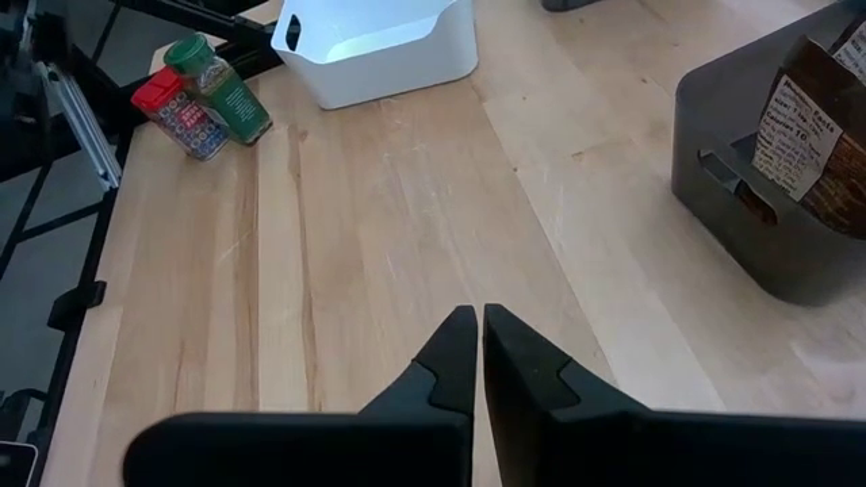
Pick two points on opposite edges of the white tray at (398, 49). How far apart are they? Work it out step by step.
Real size ≈ 19.0 cm
Edges: (279, 54), (476, 54)
Size in pixels = 476 − 279 = 197 px
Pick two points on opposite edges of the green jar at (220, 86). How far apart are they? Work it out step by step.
Real size ≈ 4.6 cm
Edges: (201, 103), (236, 74)
Size in pixels = √((236 − 201)² + (103 − 74)²) = 45 px
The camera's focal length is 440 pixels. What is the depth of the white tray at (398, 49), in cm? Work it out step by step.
Depth = focal length × real size / size in pixels = 440 × 19.0 / 197 = 42.4 cm
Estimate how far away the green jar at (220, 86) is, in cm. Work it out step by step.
Depth = focal length × real size / size in pixels = 440 × 4.6 / 45 = 45.0 cm
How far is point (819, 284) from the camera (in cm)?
22.7
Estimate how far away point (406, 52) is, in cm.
41.0
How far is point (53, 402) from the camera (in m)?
0.364
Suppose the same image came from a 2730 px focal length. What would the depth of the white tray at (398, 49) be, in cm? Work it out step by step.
Depth = focal length × real size / size in pixels = 2730 × 19.0 / 197 = 263.3 cm
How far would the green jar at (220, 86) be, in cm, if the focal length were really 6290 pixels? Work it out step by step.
Depth = focal length × real size / size in pixels = 6290 × 4.6 / 45 = 643.0 cm
